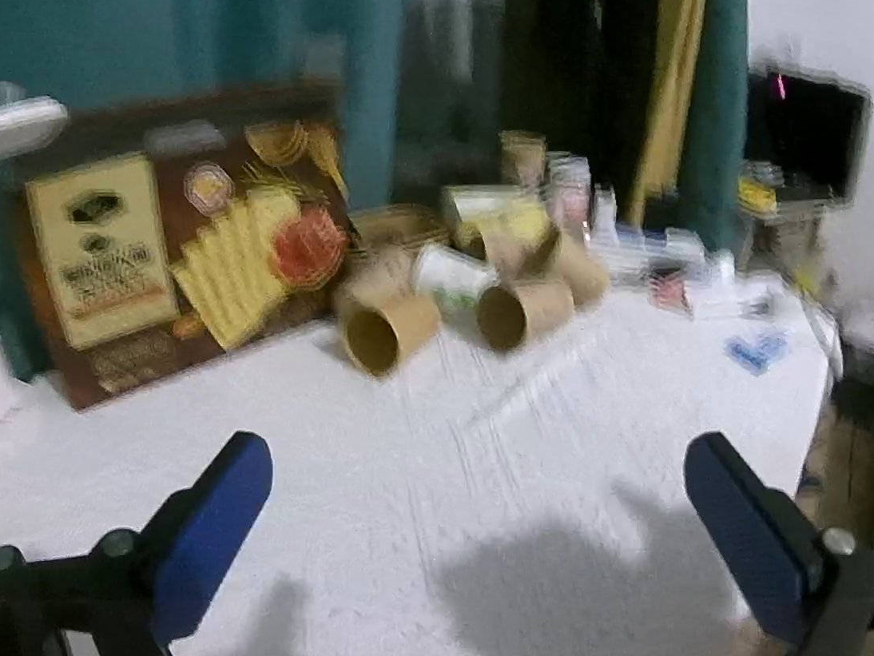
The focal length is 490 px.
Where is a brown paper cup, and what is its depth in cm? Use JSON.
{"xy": [395, 320], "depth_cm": 42.1}
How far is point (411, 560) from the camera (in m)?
0.276
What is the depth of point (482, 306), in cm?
49.3
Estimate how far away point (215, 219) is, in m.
0.387
